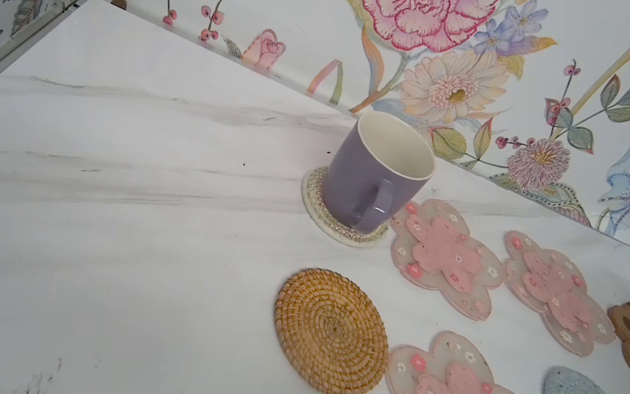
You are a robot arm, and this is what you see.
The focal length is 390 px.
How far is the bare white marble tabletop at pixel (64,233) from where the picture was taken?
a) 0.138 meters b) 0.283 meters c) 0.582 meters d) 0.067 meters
b
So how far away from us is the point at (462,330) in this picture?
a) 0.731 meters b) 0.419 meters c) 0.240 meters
b
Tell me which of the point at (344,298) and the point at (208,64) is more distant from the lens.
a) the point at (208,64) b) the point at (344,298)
a
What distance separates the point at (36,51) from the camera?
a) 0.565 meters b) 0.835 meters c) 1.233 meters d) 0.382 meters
d
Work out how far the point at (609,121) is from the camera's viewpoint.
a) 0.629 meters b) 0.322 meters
a
